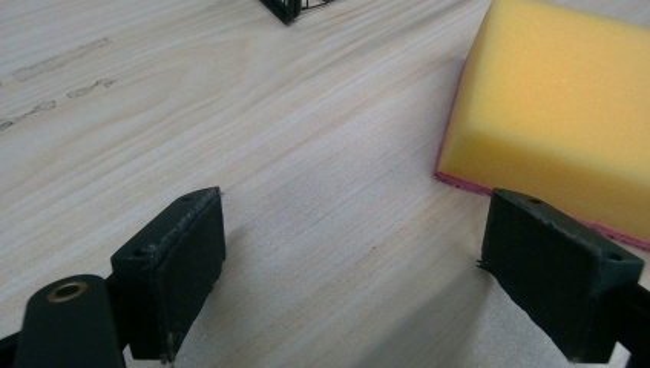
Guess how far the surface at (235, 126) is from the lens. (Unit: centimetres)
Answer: 12.8 cm
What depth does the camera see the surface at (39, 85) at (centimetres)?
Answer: 13.7 cm
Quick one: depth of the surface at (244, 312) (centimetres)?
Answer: 9.7 cm
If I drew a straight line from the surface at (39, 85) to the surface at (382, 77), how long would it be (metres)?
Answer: 0.143 m
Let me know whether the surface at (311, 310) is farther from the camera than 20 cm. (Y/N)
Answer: N
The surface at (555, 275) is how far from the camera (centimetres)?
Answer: 6.9 cm
